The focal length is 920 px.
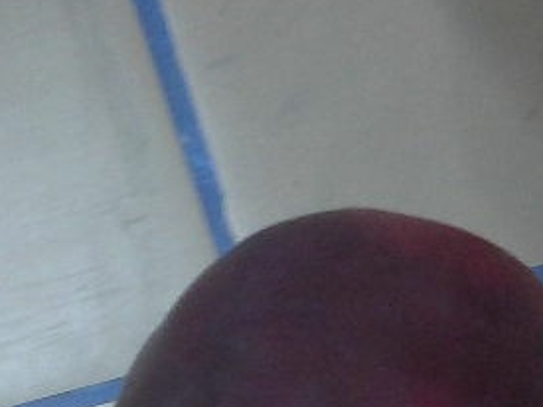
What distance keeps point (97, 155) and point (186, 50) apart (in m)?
0.053

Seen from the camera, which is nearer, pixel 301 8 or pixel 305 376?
pixel 305 376

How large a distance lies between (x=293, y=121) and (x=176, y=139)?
0.145 feet

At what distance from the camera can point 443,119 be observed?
1.113 feet

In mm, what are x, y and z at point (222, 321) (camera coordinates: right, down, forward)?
(-7, 17, 137)

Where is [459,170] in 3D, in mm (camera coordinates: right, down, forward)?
(71, -12, 347)

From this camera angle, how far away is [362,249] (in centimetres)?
14.3

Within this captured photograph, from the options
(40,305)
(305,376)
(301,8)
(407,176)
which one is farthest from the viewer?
(40,305)

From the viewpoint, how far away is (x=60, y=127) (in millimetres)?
342

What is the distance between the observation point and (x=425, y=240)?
0.146 meters

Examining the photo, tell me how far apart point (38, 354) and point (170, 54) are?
138 millimetres

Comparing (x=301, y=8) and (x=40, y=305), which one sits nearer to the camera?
(x=301, y=8)

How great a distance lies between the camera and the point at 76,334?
375mm

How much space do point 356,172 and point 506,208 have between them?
6.0 cm

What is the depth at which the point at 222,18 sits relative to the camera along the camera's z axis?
0.326m

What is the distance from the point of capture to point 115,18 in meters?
0.327

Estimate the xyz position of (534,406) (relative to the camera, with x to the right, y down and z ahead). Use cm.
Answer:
(3.6, 2.8, 12.7)

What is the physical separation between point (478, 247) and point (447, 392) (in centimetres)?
3.3

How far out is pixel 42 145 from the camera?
345 mm

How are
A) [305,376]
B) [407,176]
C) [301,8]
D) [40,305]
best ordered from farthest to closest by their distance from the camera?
[40,305] → [407,176] → [301,8] → [305,376]

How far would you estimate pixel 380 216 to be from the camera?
0.154m

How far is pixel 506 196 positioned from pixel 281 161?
0.286 feet

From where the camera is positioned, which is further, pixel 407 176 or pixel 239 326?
pixel 407 176
